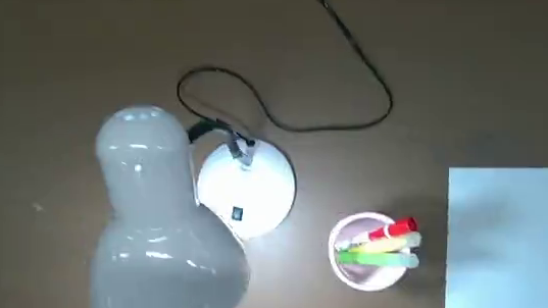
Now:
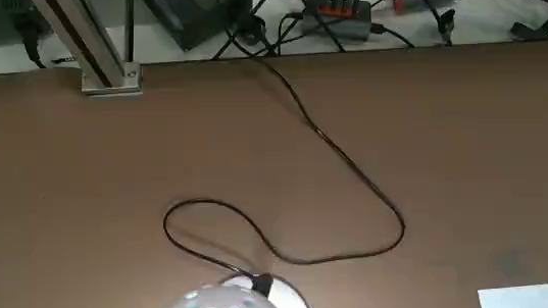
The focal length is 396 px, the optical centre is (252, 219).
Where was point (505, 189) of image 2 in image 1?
[500, 73]
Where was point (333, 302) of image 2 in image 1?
[316, 166]
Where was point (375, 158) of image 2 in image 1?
[375, 36]
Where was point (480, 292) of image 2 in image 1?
[450, 169]
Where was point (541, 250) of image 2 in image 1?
[519, 135]
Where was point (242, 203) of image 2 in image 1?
[246, 74]
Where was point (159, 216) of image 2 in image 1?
[175, 83]
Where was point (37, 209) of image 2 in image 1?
[75, 72]
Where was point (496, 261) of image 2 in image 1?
[472, 142]
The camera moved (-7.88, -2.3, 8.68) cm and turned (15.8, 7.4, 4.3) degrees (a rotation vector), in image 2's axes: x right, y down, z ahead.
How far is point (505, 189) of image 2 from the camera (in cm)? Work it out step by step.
Match in image 1: (500, 73)
Lens distortion: small
Corrected for the turn = (500, 73) rotated by (-15.8, -7.4, -4.3) degrees = (415, 180)
Shift in x = 415 - 505 = -90 px
Pixels from centre = 415 - 252 = 163 px
Depth = (focal length * move right - pixels from centre * move ahead) / shift = (396 * (-7.88) - 163 * 8.68) / (-90) = (-3120.48 - 1414.84) / (-90) = -4535.32 / (-90) = 50.4 cm
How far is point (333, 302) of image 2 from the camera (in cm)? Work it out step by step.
Match in image 1: (316, 166)
Lens distortion: small
Corrected for the turn = (316, 166) rotated by (-15.8, -7.4, -4.3) degrees = (264, 273)
Shift in x = 264 - 333 = -69 px
Pixels from centre = 264 - 252 = 12 px
Depth = (focal length * move right - pixels from centre * move ahead) / shift = (396 * (-7.88) - 12 * 8.68) / (-69) = (-3120.48 - 104.16) / (-69) = -3224.64 / (-69) = 46.7 cm
